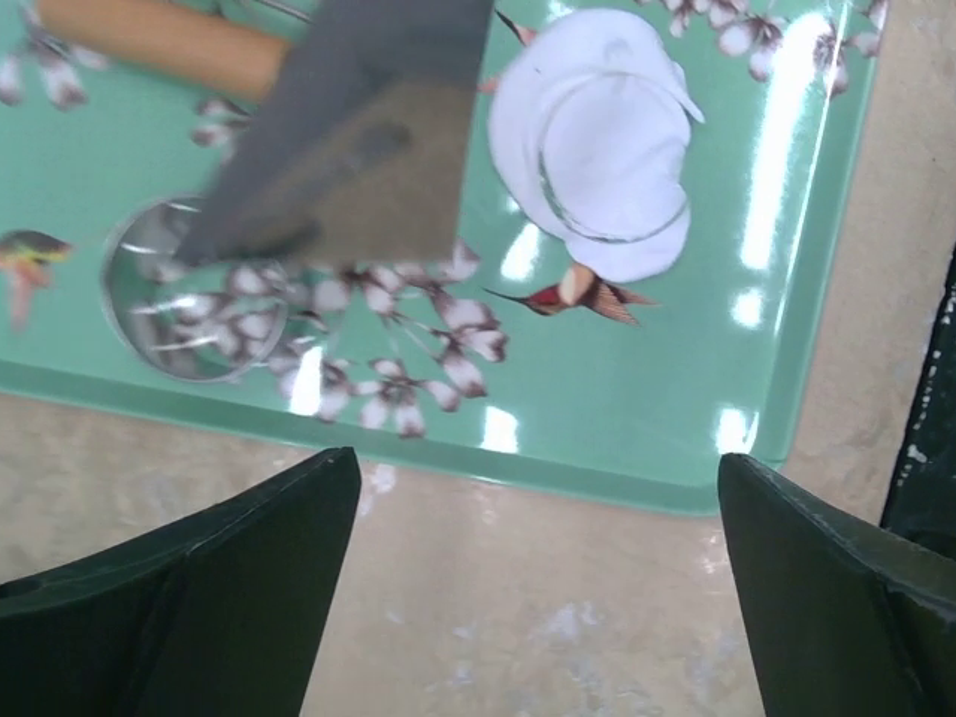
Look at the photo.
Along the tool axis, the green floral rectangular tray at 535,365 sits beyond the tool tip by 5.1in.
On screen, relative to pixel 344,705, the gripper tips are higher.
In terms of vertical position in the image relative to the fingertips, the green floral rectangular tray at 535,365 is further up.
